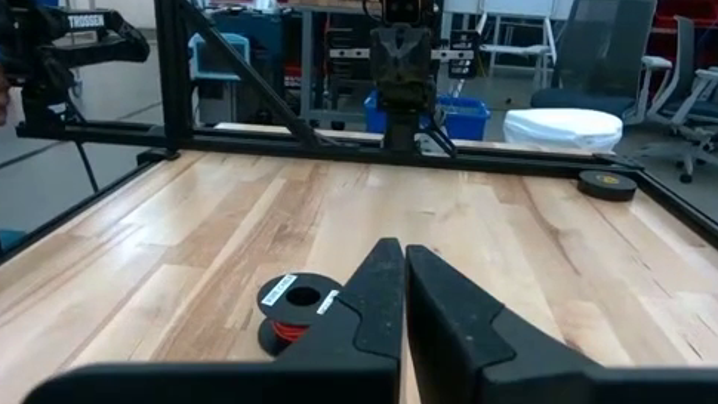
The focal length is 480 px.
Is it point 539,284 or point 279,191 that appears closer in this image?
point 539,284

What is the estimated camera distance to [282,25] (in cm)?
242.5

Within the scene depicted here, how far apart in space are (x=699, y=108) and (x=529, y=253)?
11.220ft

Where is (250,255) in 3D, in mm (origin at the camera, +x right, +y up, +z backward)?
(-107, -52, -477)

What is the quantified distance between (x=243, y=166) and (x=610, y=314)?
1.678 feet

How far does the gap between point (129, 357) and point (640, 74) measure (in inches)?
120.57

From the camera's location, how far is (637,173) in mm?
728

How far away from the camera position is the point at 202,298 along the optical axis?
0.41m

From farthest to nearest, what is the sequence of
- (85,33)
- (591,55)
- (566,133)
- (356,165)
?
(591,55) → (566,133) → (85,33) → (356,165)

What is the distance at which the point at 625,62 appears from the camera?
274.0cm

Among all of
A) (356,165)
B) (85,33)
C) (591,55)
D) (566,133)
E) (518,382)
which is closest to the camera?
(518,382)

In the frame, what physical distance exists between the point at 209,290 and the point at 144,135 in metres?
0.46

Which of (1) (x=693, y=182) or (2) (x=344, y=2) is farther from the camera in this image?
(1) (x=693, y=182)

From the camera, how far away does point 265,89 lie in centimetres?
73.4

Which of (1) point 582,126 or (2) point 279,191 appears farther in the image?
(1) point 582,126

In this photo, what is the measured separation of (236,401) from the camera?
1.42 inches

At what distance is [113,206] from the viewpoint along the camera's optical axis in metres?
0.56

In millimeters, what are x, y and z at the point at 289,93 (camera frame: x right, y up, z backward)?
(-392, 609, -2677)

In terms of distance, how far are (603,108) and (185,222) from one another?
103.34 inches

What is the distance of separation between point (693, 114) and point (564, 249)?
335.2 cm

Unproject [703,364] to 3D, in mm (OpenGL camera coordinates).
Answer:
(259, -122, -364)

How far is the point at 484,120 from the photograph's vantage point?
82.27 inches

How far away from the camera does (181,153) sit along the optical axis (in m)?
0.76
